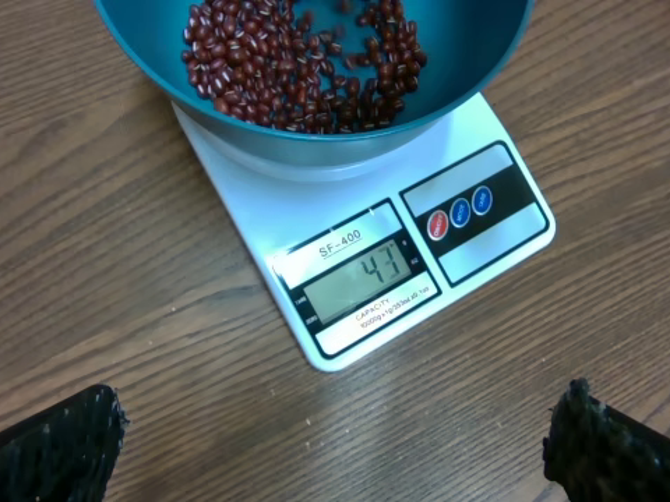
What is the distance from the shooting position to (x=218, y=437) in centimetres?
21.8

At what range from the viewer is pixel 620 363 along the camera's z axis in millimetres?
244

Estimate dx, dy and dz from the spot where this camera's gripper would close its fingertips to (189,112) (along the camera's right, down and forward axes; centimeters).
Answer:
(-5.2, -8.3, 6.5)

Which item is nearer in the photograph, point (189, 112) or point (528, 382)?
point (189, 112)

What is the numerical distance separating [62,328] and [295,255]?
0.393 feet

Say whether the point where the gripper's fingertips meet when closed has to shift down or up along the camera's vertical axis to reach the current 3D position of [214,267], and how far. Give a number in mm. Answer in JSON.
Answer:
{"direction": "up", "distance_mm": 26}

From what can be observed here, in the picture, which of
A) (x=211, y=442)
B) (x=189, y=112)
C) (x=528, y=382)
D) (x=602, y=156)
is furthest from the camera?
(x=602, y=156)

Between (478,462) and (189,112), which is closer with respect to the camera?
(189,112)

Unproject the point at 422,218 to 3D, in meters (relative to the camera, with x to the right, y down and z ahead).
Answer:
(0.045, -0.017, 0.232)

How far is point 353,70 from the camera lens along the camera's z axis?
0.751ft

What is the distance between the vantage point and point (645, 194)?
10.61 inches

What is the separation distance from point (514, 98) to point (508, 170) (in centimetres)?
6.4

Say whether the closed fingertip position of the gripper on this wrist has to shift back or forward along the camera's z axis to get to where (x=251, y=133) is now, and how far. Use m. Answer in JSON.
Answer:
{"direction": "forward", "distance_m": 0.054}

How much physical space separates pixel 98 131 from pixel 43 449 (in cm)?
21.6

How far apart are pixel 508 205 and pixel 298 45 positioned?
0.14 meters

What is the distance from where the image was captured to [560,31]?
0.957 feet

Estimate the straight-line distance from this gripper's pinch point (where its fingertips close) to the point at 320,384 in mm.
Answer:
137

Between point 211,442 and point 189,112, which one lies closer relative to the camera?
point 189,112

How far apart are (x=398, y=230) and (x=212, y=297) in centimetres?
10.0

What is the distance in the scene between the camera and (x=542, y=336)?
0.799 feet

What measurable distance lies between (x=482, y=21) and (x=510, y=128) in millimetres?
91

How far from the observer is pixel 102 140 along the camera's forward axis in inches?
9.72

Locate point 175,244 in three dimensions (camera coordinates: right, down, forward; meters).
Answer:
(-0.083, -0.003, 0.237)

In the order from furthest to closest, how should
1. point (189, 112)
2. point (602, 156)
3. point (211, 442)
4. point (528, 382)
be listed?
1. point (602, 156)
2. point (528, 382)
3. point (211, 442)
4. point (189, 112)

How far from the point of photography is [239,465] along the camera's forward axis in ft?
0.71

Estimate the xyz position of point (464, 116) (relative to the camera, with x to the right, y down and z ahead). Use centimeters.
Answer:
(7.0, -7.3, 24.4)

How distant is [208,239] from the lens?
240 millimetres
